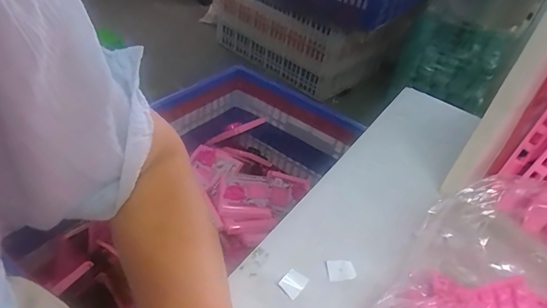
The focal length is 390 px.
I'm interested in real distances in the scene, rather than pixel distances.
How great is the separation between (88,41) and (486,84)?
182.7 centimetres

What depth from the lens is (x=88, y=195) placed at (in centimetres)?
27.2

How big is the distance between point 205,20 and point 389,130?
209.8cm

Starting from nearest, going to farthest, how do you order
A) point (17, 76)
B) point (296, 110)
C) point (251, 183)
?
point (17, 76), point (251, 183), point (296, 110)

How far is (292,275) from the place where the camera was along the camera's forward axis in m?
0.362

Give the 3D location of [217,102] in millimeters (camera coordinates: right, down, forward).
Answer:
(-172, -159, 1183)

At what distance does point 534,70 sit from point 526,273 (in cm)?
21.5

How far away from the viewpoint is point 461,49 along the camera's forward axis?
1615 millimetres

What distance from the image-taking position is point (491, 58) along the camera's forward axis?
1631 mm

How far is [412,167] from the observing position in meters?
0.562

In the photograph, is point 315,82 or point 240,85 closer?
point 240,85

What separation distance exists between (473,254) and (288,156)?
33.22 inches

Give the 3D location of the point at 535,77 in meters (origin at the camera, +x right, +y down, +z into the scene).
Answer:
(0.280, -0.082, 0.412)

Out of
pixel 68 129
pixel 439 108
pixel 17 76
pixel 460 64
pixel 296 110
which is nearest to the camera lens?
pixel 17 76

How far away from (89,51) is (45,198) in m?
0.099

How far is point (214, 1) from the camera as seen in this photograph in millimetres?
2373

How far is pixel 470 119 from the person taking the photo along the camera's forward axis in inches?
26.39

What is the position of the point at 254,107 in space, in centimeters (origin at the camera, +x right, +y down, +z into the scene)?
(-5.9, -14.8, 122.5)

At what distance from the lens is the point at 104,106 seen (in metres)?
0.248

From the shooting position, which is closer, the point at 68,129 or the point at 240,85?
the point at 68,129

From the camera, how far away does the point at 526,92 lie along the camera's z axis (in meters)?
0.427

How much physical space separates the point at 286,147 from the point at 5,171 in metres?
1.025

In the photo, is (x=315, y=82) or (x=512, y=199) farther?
(x=315, y=82)
